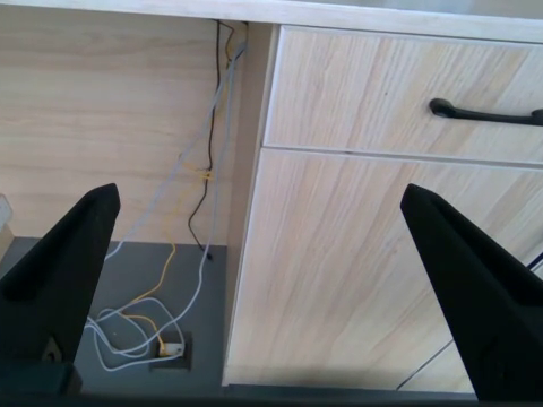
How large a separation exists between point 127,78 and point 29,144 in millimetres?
372

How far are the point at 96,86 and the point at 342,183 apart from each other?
0.732m

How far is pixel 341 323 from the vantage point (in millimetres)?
731

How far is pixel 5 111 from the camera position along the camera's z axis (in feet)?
3.122

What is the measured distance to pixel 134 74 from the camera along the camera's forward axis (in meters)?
0.902

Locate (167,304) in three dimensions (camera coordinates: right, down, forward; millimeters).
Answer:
(-330, 327, 1189)

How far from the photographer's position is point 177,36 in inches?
33.29

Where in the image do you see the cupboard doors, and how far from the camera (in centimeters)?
(361, 260), 58.4 centimeters

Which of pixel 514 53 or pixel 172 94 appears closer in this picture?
pixel 514 53

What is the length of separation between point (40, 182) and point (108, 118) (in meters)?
0.352

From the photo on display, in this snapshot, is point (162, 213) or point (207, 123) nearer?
point (207, 123)

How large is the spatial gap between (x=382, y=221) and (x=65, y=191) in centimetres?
101.6

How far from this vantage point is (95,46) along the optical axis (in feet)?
2.805

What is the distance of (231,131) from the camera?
1.019 meters

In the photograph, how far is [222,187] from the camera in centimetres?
116.1

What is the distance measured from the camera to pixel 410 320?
727 millimetres

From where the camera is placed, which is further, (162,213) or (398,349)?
(162,213)

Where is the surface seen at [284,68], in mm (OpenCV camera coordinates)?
(11, -121, 356)
